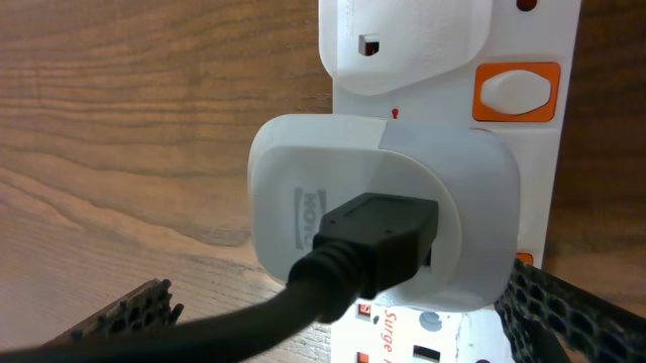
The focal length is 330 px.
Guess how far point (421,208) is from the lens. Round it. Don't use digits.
six centimetres
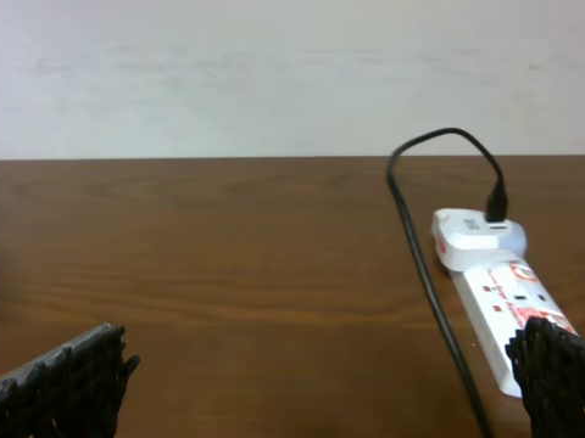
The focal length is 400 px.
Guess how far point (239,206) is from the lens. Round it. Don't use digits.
fifty centimetres
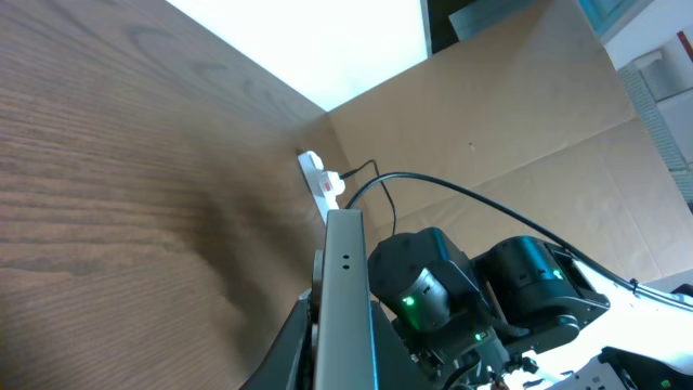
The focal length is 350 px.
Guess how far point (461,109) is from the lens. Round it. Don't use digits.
one hundred one centimetres
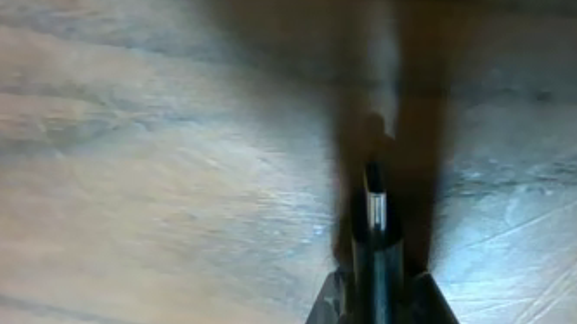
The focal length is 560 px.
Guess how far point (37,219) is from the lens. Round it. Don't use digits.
ten centimetres
